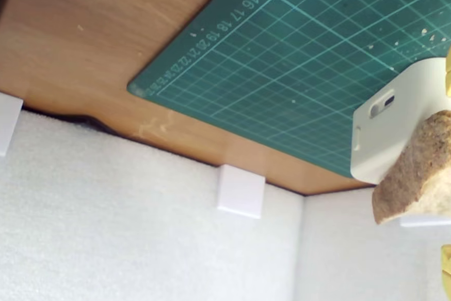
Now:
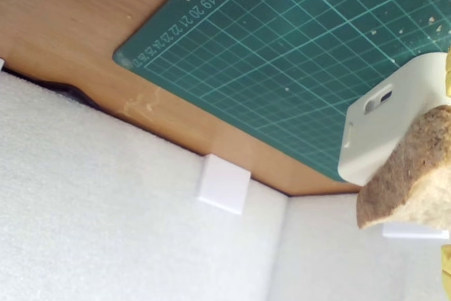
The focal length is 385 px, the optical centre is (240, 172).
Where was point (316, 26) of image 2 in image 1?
[316, 46]
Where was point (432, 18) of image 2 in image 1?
[424, 30]
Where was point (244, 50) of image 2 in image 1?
[251, 72]
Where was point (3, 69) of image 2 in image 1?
[23, 108]
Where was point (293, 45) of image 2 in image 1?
[296, 64]
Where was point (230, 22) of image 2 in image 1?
[235, 50]
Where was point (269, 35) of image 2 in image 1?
[273, 57]
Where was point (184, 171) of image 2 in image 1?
[201, 183]
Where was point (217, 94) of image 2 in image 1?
[227, 111]
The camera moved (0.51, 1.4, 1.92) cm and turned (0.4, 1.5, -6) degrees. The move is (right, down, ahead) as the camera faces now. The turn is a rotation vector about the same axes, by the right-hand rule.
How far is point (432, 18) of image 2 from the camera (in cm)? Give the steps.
Same point in image 1: (424, 30)
Lens distortion: small
Without the rotation = (424, 30) rotated by (-0.4, -1.5, 6) degrees = (425, 54)
Disparity in y = 54 - 18 = 36 px
Pixels from centre = 54 - 172 = -118 px
Depth = (focal length × move down - pixels from centre × move ahead) / disparity = (385 × 1.4 - (-118) × 1.92) / 36 = (539 - (-226.56)) / 36 = 765.56 / 36 = 21.3 cm
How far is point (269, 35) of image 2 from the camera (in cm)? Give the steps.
Same point in image 1: (273, 57)
Lens distortion: small
Without the rotation = (273, 57) rotated by (-0.4, -1.5, 6) degrees = (274, 64)
Disparity in y = 64 - 35 = 29 px
Pixels from centre = 64 - 172 = -108 px
Depth = (focal length × move down - pixels from centre × move ahead) / disparity = (385 × 1.4 - (-108) × 1.92) / 29 = (539 - (-207.36)) / 29 = 746.36 / 29 = 25.7 cm
